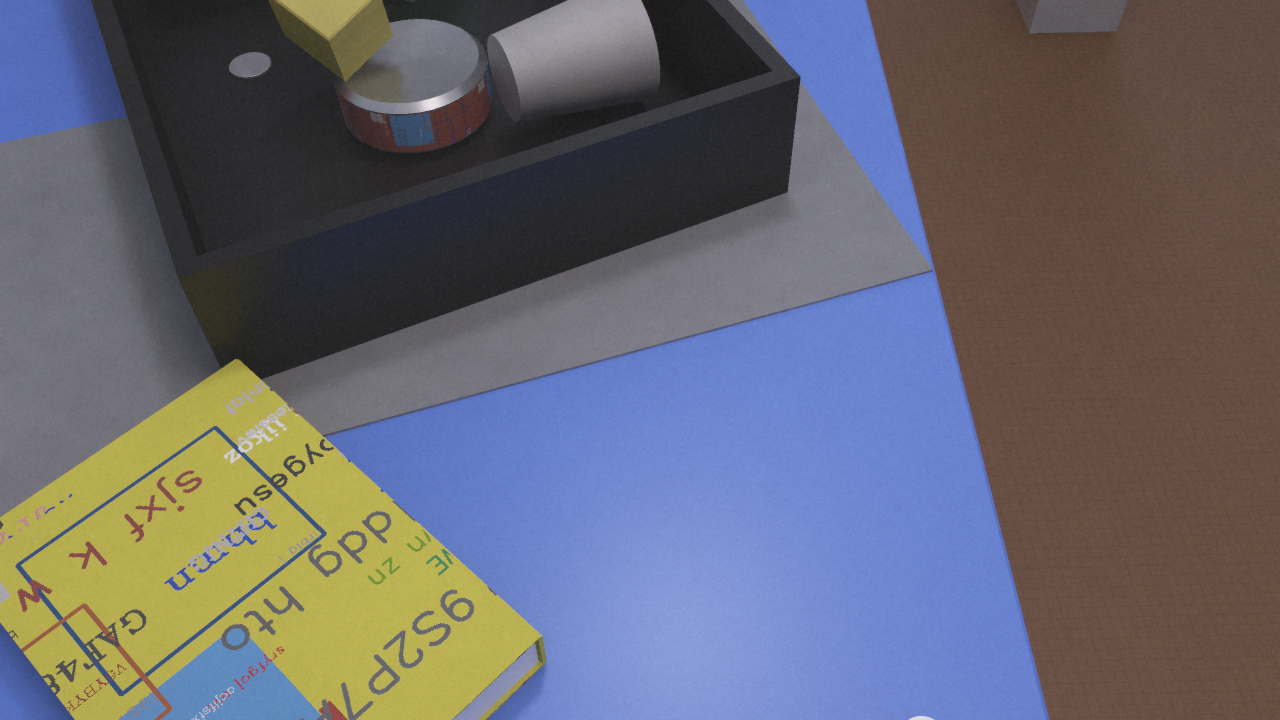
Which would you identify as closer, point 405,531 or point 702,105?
point 405,531

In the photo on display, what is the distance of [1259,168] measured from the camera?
66.36 inches

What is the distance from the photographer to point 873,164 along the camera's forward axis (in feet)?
2.05

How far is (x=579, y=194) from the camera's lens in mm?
540

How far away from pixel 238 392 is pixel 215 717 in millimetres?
149

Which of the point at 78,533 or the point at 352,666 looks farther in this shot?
the point at 78,533

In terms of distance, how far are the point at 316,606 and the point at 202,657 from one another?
44 mm

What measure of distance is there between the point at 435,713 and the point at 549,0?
0.48 m

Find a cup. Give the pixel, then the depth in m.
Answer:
(575, 59), 0.598 m

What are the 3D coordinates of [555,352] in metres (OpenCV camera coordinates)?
(-0.040, -0.004, 0.539)

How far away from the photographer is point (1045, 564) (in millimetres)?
1272

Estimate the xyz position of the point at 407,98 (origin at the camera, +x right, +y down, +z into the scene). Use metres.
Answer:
(-0.124, -0.139, 0.604)

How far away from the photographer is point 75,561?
44.5 cm

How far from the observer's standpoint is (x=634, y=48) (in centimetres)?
60.3

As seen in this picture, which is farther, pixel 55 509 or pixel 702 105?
pixel 702 105

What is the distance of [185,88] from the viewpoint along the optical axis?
669 millimetres

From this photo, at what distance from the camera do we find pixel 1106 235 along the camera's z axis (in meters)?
1.60

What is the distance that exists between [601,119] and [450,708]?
35.8 centimetres
